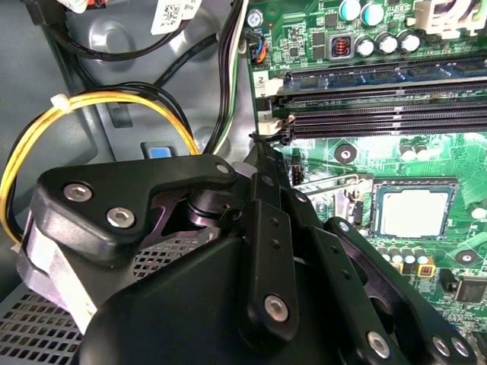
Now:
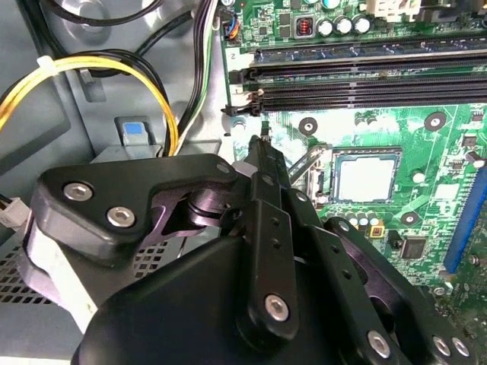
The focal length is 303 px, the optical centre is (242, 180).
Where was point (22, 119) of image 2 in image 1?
[47, 149]
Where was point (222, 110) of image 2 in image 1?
[250, 136]
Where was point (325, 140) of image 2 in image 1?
[365, 169]
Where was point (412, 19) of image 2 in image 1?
[473, 33]
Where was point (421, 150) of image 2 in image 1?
[482, 181]
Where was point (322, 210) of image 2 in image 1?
hidden
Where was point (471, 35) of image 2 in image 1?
out of view
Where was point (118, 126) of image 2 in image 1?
[144, 151]
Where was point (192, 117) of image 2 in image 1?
[219, 143]
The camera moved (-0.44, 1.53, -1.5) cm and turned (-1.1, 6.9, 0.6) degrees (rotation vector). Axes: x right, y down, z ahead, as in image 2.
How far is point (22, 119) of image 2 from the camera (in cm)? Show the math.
In image 1: (47, 149)
Lens distortion: small
With the camera's turn undone = (47, 149) rotated by (1.1, -6.9, -0.6) degrees = (-10, 142)
Parallax in x = -10 - 22 = -32 px
Pixels from centre = -10 - 242 = -252 px
Depth = (focal length * move right - pixels from centre * move ahead) / parallax = (303 * (-0.44) - (-252) * (-1.5)) / (-32) = (-133.32 - 378) / (-32) = -511.32 / (-32) = 16.0 cm
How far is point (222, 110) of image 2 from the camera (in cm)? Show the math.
In image 1: (250, 136)
Lens distortion: small
With the camera's turn undone = (250, 136) rotated by (1.1, -6.9, -0.6) degrees = (213, 130)
Parallax in y = 130 - 110 = 20 px
Pixels from centre = 130 - 180 = -50 px
Depth = (focal length * move down - pixels from centre * move ahead) / parallax = (303 * 1.53 - (-50) * (-1.5)) / 20 = (463.59 - 75) / 20 = 388.59 / 20 = 19.4 cm
